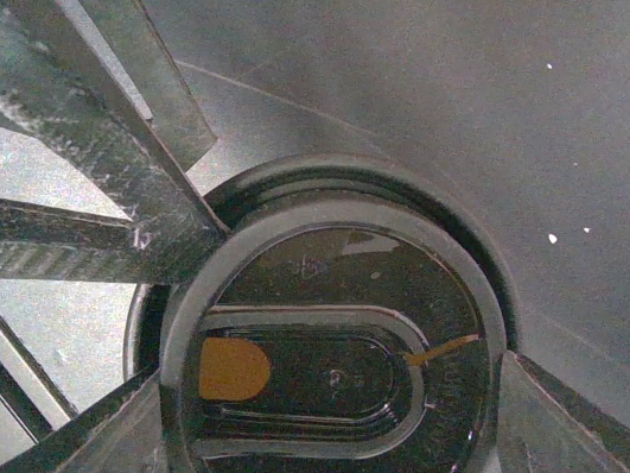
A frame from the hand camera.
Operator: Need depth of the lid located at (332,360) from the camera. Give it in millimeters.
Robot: About 87 millimeters from the camera.
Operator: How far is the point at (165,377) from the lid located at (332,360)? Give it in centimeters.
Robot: They're about 2.9 centimeters apart.
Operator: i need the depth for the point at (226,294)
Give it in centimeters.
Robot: That's 8.2 centimeters.
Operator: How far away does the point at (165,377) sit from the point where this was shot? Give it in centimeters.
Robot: 7.8 centimeters or so.
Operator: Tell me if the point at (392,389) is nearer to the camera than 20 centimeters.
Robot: yes
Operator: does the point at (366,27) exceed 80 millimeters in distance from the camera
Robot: yes
